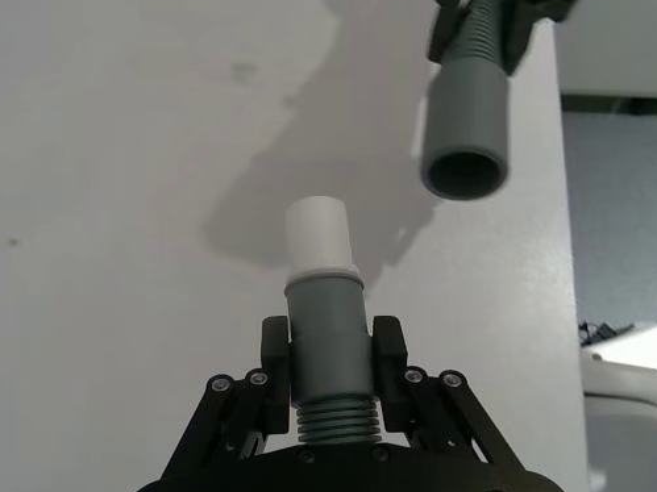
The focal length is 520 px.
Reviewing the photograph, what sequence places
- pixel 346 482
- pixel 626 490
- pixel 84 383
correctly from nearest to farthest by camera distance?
pixel 346 482 < pixel 84 383 < pixel 626 490

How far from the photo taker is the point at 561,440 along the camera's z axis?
248mm

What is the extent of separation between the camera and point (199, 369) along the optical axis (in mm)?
286

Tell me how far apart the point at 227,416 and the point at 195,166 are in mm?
234

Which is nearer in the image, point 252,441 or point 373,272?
point 252,441

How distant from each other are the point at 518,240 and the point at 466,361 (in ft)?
0.26

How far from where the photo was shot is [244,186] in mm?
335

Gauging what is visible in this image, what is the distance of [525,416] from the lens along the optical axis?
0.833 feet

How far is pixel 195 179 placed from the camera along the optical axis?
1.119 ft

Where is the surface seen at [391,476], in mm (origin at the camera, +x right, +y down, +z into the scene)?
(13, 48, 105)

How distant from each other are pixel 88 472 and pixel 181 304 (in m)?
0.10

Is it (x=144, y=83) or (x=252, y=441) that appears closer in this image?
(x=252, y=441)

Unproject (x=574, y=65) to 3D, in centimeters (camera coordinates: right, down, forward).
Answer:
(46.4, -34.1, 99.6)

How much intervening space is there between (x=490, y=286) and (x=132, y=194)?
9.14 inches

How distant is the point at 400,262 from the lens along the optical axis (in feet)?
0.97

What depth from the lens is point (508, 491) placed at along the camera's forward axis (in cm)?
10.3

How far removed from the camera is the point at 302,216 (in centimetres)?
18.1

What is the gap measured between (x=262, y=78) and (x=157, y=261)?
0.486 ft

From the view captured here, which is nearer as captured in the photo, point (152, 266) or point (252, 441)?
point (252, 441)

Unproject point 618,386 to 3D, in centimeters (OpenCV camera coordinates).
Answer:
(35.0, 17.0, 62.5)

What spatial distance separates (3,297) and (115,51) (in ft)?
0.65

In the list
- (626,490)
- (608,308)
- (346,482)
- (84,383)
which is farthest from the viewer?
(608,308)

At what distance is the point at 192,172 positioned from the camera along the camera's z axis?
13.51 inches
